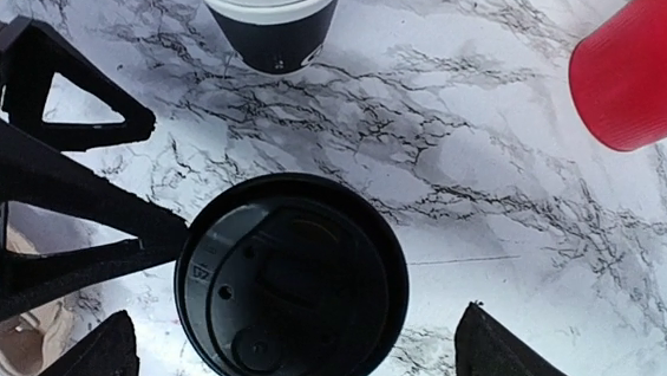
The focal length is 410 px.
Question: How close are the fingertips to the black round lid, distance-wise (cm)? Digits only.
Answer: 3.9

Question: To aim straight at the red cup, how far up or down in the tool frame should the gripper travel (cm)?
Answer: 3.8 up

Question: The red cup sideways from the fingers: how far (cm)?
Answer: 22.6 right

Question: I want to know how far the red cup is from the camera. Give it in cm. Digits only.
Answer: 20.9

